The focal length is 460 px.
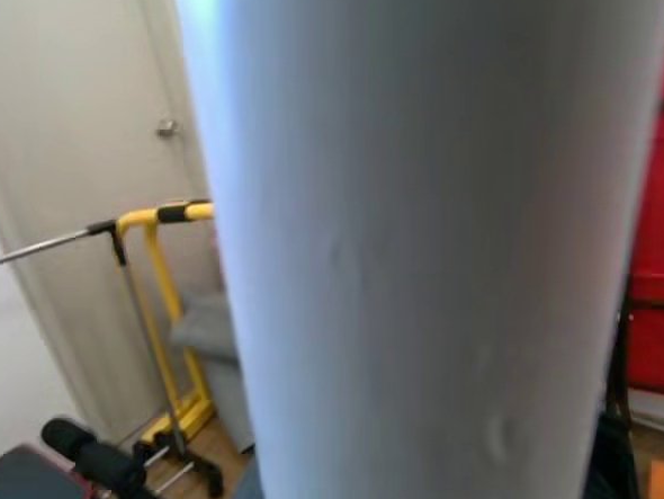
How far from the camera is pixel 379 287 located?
0.216 ft

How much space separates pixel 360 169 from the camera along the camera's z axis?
0.159 ft

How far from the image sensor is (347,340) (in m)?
0.07

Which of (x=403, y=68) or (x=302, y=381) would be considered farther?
(x=302, y=381)

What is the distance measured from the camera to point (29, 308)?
1035mm

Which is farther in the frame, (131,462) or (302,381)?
(131,462)

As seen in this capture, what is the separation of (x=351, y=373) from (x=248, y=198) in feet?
0.10

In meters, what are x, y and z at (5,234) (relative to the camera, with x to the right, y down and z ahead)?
(-0.734, -0.033, 1.010)

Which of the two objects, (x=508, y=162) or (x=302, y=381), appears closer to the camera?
(x=508, y=162)

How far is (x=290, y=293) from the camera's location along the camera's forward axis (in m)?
0.06

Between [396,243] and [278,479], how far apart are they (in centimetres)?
5.8

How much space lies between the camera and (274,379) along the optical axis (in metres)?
0.07

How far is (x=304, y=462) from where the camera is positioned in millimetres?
82

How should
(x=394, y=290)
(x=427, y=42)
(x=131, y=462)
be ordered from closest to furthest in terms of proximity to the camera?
1. (x=427, y=42)
2. (x=394, y=290)
3. (x=131, y=462)

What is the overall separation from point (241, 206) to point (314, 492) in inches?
2.18

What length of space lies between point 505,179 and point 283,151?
0.03 metres

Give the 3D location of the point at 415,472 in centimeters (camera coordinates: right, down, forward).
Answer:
(1.4, 3.7, 7.6)

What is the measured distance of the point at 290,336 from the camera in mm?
63

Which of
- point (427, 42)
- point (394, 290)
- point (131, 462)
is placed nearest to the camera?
point (427, 42)

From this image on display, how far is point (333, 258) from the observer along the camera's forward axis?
5.4 centimetres

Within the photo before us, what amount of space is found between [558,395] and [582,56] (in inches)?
1.75

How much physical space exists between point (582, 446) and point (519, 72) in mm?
71

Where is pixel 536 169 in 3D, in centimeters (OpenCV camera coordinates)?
(2.2, -0.8, 4.8)
